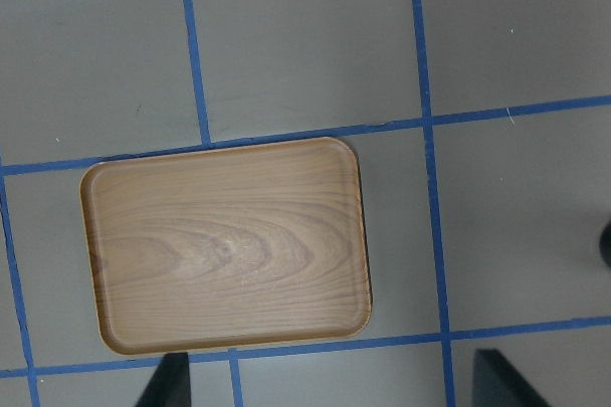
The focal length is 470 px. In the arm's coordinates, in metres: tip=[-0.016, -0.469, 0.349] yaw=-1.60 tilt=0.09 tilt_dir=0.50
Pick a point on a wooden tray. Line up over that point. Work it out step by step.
Wooden tray: at (227, 246)
Spot straight below the gripper: (320, 234)
Error right in the image ≈ -0.105 m
Error up in the image ≈ -0.013 m
Image right, in the arm's axes = (cos(yaw), sin(yaw)) = (cos(-1.60), sin(-1.60)) = (-0.029, -1.000)
Image up, in the arm's axes = (-sin(yaw), cos(yaw)) = (1.000, -0.029)
Move = error right × image right + error up × image up = -0.105 × (-0.029, -1.000) + (-0.013) × (1.000, -0.029) = (-0.010, 0.105) m
New position = tip + move = (-0.016, -0.469) + (-0.010, 0.105) = (-0.026, -0.364) m
Distance to move = √((-0.010)² + 0.105²) = 0.105 m
Lined up before the move (within 0.02 m)? 0.105 ≥ 0.02, so no
